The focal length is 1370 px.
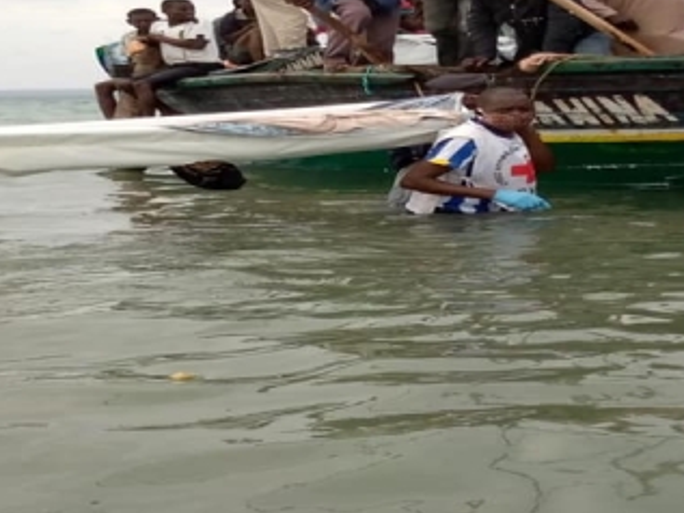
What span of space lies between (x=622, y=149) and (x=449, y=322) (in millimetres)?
4378

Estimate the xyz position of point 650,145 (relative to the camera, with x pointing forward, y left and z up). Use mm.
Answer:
(8338, -1871, 674)

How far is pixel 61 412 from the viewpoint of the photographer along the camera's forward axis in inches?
133

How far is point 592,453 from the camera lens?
2909mm

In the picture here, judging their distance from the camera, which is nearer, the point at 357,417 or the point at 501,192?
the point at 357,417

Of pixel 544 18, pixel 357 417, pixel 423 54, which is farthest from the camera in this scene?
pixel 423 54

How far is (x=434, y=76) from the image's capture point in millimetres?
8748

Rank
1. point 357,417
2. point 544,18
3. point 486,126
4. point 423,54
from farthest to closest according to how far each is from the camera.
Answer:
point 423,54 > point 544,18 > point 486,126 > point 357,417

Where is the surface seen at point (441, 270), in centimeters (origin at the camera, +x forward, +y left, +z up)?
(548, -40, -6)

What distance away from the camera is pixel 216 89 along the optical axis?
1070 cm

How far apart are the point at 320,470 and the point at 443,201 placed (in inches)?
180

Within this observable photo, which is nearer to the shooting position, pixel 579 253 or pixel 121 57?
pixel 579 253

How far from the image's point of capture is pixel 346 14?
9.82 meters

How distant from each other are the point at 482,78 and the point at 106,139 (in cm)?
239

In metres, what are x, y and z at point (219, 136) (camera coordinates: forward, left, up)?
(7.89, 0.71, 0.69)

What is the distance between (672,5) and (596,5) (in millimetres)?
455

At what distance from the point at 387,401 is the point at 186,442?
1.87 ft

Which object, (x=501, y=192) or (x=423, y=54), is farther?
(x=423, y=54)

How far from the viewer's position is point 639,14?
8519 mm

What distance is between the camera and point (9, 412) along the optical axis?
134 inches

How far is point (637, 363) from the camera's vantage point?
12.3ft

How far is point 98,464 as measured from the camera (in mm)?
2932

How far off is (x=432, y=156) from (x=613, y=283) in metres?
2.21
